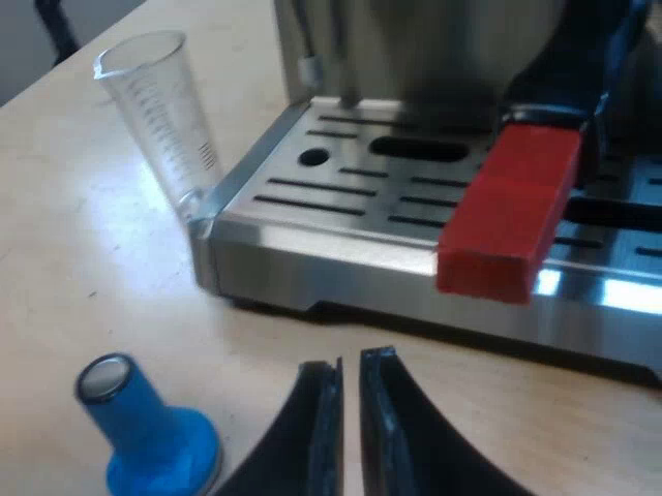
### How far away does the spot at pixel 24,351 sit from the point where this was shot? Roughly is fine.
0.37 meters

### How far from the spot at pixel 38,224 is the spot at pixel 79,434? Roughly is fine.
0.21 meters

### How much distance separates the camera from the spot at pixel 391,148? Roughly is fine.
0.36 meters

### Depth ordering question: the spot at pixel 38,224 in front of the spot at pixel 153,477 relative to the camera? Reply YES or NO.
NO

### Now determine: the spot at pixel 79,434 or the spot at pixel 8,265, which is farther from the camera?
the spot at pixel 8,265

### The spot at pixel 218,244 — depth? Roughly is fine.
0.33 meters

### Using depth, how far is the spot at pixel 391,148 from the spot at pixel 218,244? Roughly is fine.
0.11 meters

